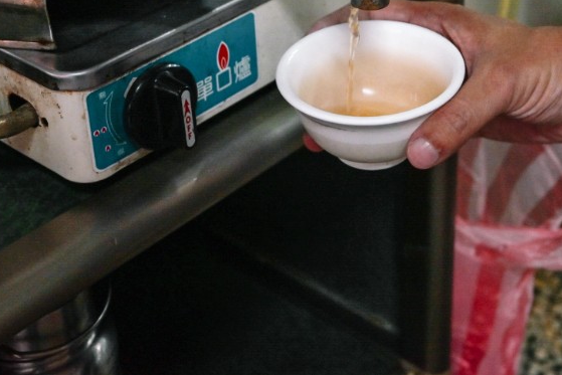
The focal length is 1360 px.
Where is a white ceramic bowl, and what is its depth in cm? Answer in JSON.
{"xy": [375, 79], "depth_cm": 77.7}
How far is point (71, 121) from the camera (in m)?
0.703
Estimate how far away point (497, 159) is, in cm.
115.7
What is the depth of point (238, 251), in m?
1.032
